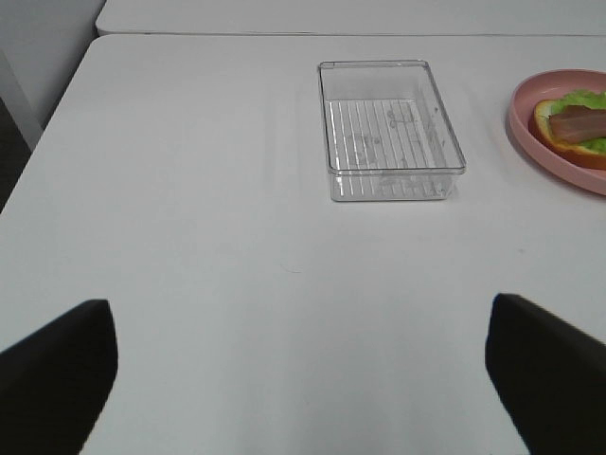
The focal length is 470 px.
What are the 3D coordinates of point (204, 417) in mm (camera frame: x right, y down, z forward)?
(-69, 150, 336)

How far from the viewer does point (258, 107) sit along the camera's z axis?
1.902 ft

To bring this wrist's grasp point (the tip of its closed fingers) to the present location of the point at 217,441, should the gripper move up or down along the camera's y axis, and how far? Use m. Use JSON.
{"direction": "down", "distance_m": 0.130}

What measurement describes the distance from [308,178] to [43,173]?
0.915ft

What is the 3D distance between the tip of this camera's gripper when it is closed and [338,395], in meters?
0.253

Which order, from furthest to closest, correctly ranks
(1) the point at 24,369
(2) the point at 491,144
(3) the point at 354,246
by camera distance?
1. (2) the point at 491,144
2. (3) the point at 354,246
3. (1) the point at 24,369

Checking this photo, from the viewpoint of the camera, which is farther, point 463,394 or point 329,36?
point 329,36

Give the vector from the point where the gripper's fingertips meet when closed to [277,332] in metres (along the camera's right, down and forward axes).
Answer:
(-0.019, 0.070, 0.260)

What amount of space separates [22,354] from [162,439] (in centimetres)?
27.5

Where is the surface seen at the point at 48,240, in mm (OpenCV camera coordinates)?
(-235, 31, 438)

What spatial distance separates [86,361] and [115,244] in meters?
0.355

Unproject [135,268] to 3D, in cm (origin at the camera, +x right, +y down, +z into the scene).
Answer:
(-14.8, 5.5, 41.9)

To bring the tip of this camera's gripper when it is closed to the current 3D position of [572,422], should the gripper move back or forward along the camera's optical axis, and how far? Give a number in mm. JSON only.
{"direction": "back", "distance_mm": 32}

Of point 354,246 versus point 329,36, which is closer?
point 354,246

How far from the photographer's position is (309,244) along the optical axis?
1.450 ft

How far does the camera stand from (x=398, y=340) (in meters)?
0.377

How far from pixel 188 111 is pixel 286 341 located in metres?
0.323

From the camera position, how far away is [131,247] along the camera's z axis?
434 mm

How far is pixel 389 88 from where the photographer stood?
1.918ft

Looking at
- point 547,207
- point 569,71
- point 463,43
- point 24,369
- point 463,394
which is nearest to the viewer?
point 24,369

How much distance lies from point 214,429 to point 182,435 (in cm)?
2.2

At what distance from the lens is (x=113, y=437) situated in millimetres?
325

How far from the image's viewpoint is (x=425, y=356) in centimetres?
36.9

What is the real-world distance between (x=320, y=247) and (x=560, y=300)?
212mm

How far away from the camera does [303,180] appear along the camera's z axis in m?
0.498

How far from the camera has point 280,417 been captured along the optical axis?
0.336 m

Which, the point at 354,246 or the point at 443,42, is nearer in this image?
the point at 354,246
